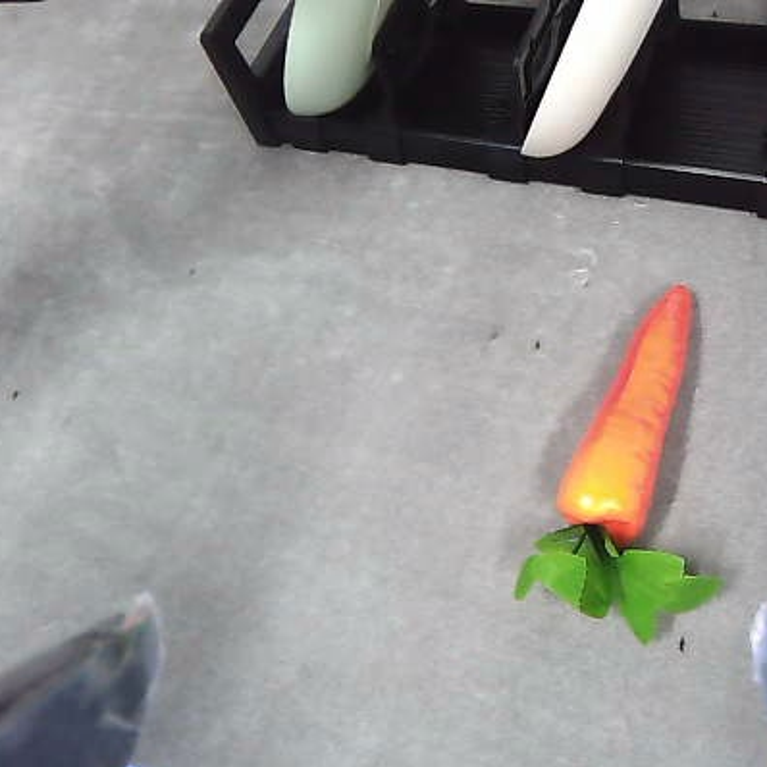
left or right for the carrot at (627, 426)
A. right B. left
A
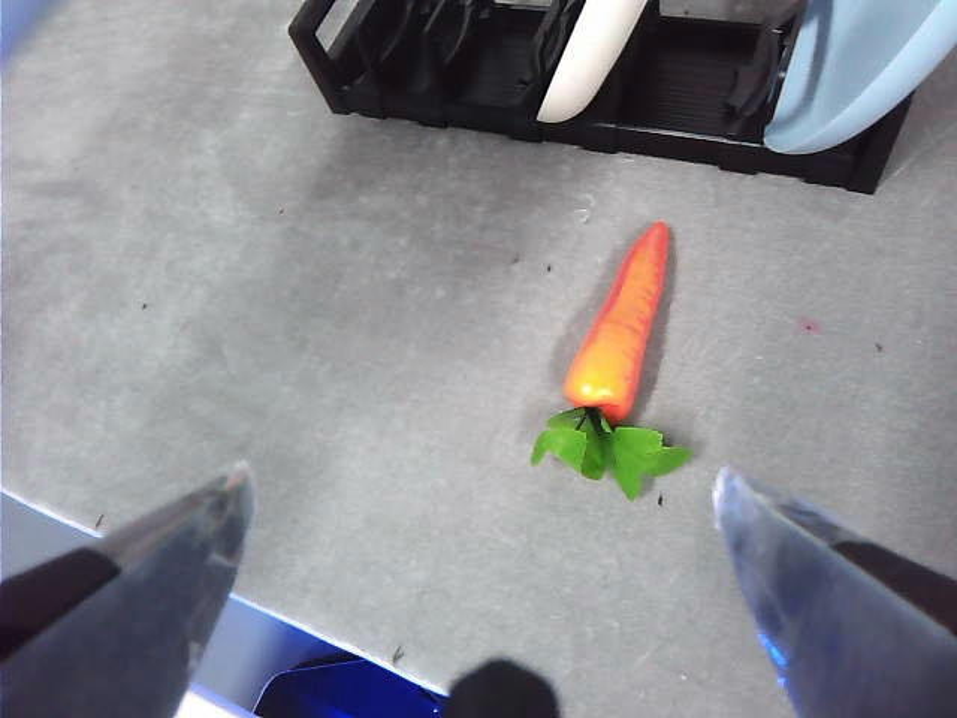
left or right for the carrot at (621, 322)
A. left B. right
B
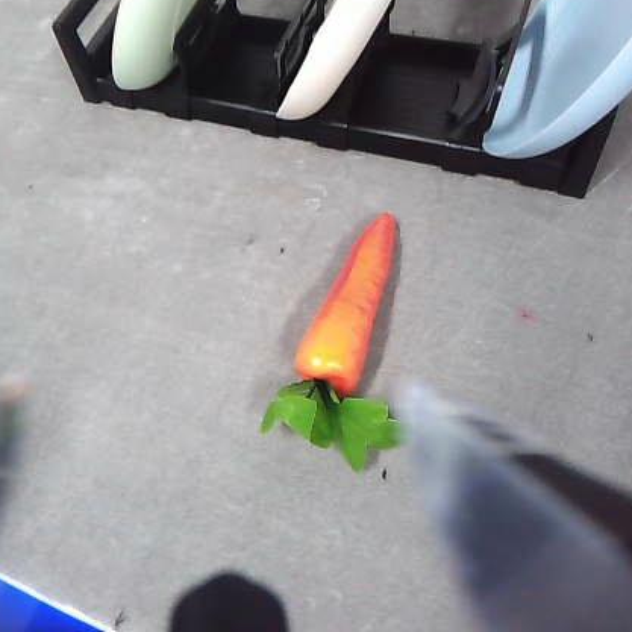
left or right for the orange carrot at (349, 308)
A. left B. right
B
